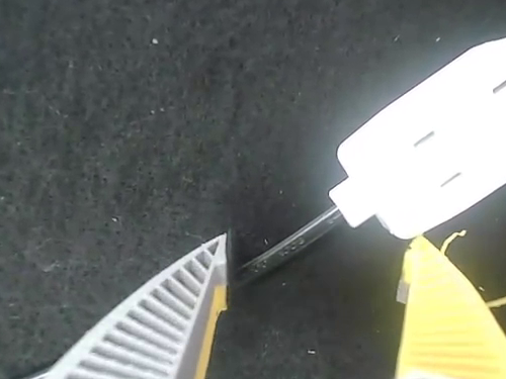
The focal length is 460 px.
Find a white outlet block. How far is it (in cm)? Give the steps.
Position in the image: (469, 129)
Edges: (408, 92), (480, 199)
Size in the image = √((480 − 408)² + (199 − 92)²) = 129 px
Physical size ≈ 3.0 cm
Distance from the camera = focal length × physical size / size in the image = 460 × 3.0 / 129 = 10.7 cm
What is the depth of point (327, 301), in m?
0.135
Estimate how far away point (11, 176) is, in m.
0.123
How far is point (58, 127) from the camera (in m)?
0.122
